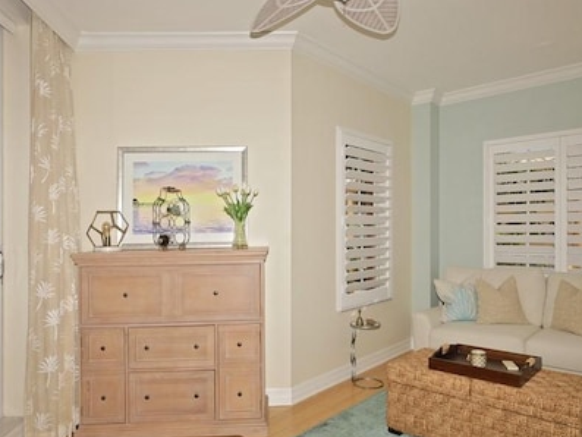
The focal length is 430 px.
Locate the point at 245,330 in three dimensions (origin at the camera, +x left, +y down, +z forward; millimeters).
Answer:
(313, 778, 2952)

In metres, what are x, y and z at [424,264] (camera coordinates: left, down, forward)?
(-1.53, 0.53, 4.90)

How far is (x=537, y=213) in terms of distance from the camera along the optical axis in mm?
4426

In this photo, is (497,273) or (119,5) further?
(497,273)

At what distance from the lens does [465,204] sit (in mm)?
4925

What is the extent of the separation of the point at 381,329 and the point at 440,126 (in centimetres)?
248

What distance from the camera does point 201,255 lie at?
2.90 m

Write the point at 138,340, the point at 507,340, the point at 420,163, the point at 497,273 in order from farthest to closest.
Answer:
the point at 420,163, the point at 497,273, the point at 507,340, the point at 138,340

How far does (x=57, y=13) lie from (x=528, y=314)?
4508 mm

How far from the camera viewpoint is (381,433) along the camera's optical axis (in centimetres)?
290

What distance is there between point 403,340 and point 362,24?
3487mm

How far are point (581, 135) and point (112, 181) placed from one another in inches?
171

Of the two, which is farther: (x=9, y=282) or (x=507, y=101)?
(x=507, y=101)

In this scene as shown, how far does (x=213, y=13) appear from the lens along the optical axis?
316cm

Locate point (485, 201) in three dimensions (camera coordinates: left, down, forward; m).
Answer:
(-2.16, -0.18, 4.77)

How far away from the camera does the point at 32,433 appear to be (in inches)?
111

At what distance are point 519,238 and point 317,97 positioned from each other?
262 cm

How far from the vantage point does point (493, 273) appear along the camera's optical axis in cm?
424

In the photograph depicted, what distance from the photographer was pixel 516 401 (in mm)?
2361

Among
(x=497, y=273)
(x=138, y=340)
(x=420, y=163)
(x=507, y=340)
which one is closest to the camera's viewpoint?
(x=138, y=340)

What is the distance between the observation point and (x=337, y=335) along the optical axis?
13.0ft

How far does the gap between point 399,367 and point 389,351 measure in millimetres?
1837
